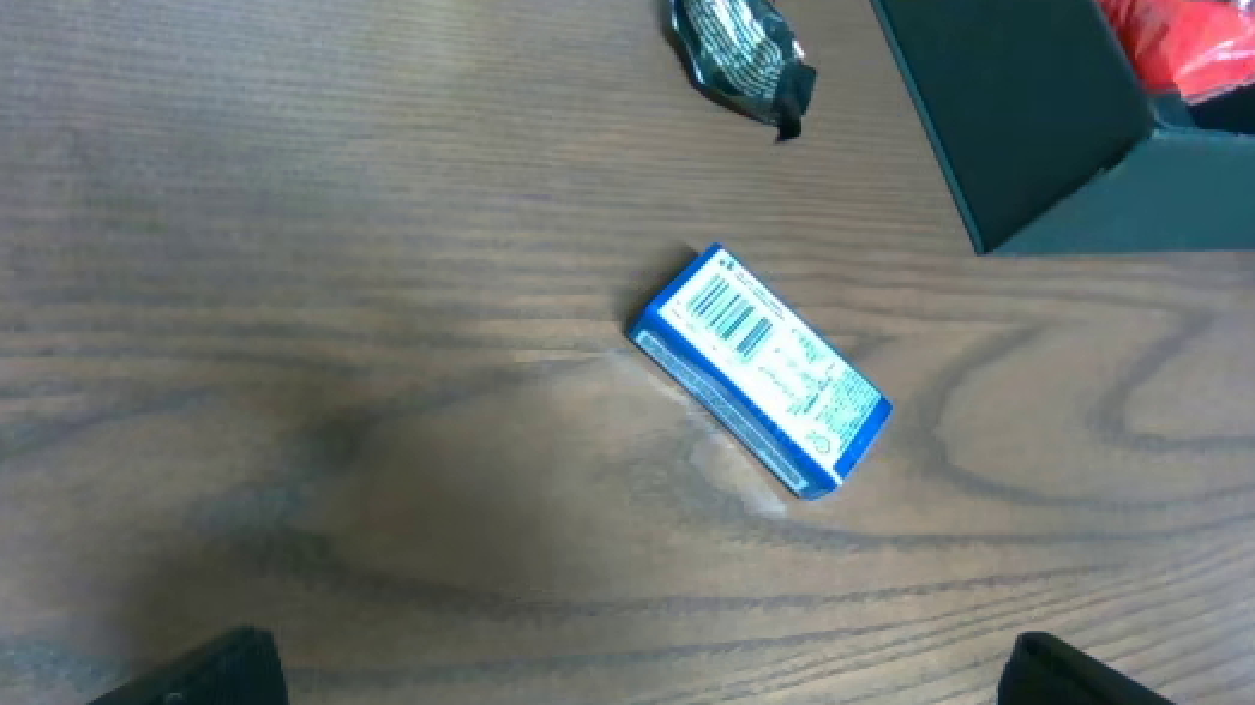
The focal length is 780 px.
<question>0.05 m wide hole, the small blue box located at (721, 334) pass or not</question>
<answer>Yes.</answer>
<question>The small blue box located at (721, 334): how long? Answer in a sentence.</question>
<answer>I make the small blue box located at (721, 334) about 0.075 m.</answer>
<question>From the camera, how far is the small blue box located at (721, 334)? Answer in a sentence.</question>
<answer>It's roughly 0.228 m from the lens.</answer>
